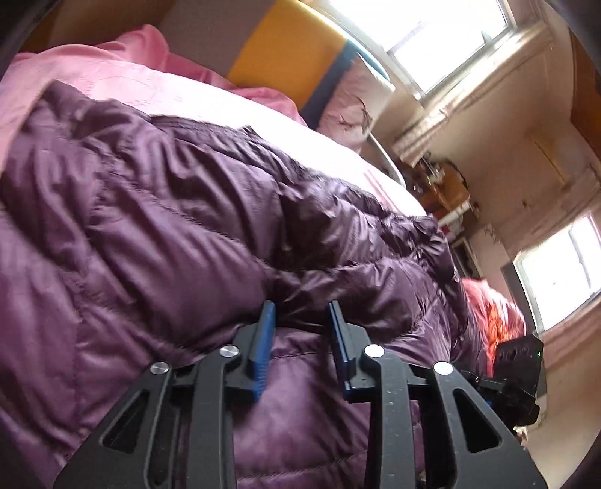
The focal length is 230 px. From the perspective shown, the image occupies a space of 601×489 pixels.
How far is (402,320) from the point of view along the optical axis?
5.92 inches

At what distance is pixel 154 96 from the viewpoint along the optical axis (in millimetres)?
203

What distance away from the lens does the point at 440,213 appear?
6.779ft

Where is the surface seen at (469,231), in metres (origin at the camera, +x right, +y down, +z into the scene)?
(2.537, -0.292, 2.789)

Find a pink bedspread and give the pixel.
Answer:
[124, 87]

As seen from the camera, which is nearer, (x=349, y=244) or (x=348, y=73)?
(x=349, y=244)

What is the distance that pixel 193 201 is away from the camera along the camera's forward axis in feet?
0.378

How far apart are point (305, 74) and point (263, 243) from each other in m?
1.040

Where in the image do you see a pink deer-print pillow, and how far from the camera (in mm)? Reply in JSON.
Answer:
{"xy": [353, 109], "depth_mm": 925}

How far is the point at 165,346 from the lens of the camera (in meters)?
0.084

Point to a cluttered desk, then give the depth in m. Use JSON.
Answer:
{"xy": [447, 192], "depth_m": 2.050}

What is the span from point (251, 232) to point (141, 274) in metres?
0.065

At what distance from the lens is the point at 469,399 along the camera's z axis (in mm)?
47

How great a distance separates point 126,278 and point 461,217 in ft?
10.613

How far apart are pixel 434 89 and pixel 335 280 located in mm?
2089

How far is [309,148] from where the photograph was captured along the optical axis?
39.6cm

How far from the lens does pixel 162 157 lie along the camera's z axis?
4.43 inches

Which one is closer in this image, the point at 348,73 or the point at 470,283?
the point at 348,73

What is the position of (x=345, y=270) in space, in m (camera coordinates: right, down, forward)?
(0.030, 0.013, 0.151)

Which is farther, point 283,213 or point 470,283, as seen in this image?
point 470,283
